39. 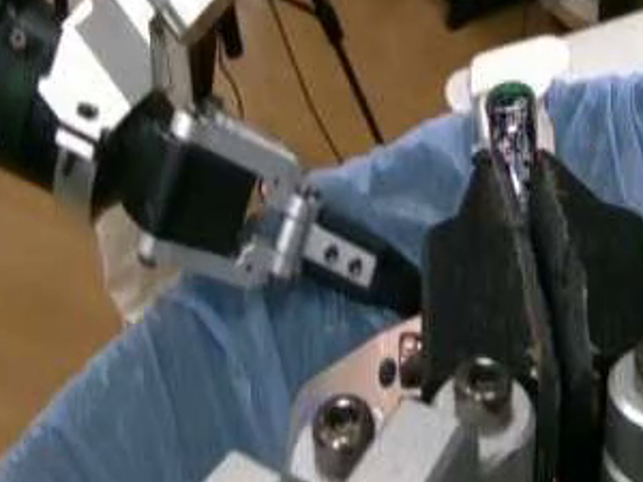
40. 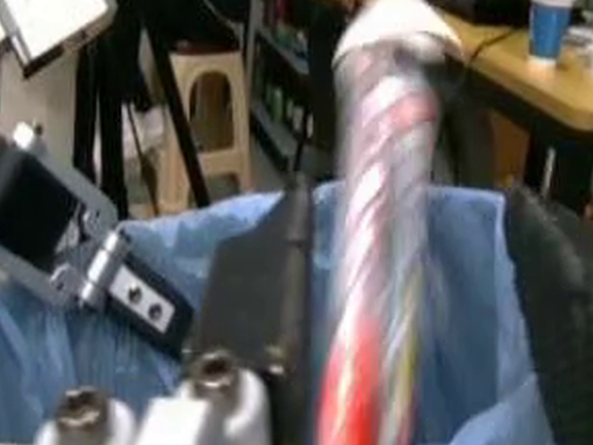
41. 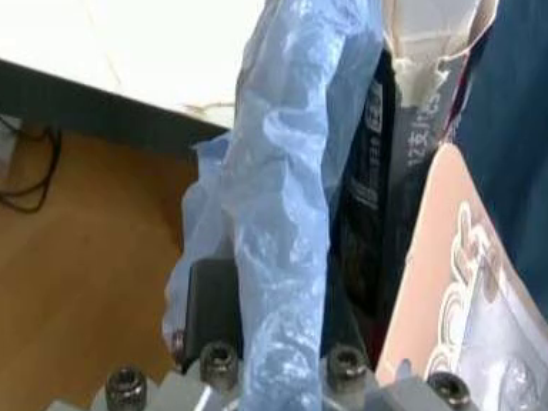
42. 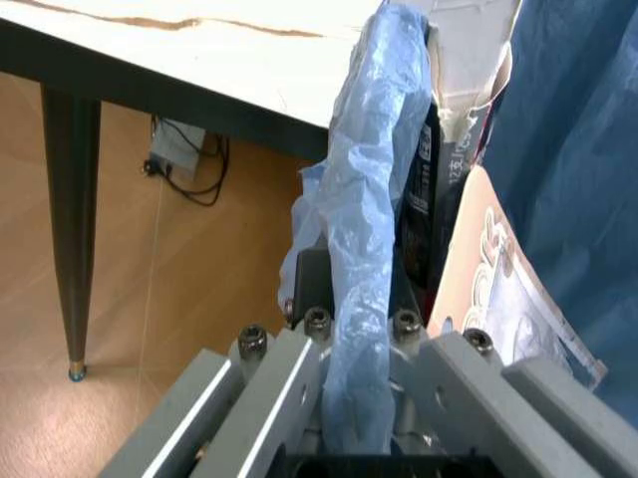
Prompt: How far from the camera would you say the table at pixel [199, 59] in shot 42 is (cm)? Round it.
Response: 21cm

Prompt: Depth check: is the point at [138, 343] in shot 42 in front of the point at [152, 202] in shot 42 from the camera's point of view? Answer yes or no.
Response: yes

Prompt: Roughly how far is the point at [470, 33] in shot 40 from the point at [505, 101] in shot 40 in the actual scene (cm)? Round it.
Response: 25cm

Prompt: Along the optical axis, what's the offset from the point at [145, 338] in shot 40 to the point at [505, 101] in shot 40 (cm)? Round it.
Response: 95cm

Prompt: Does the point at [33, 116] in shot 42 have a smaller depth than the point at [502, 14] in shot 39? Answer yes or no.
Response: yes

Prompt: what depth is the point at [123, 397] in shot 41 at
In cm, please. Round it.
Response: 9cm

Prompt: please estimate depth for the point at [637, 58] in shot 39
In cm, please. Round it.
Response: 54cm

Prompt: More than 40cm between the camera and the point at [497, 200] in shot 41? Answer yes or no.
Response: no

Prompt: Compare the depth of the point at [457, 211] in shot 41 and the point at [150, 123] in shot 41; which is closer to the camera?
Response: the point at [457, 211] in shot 41

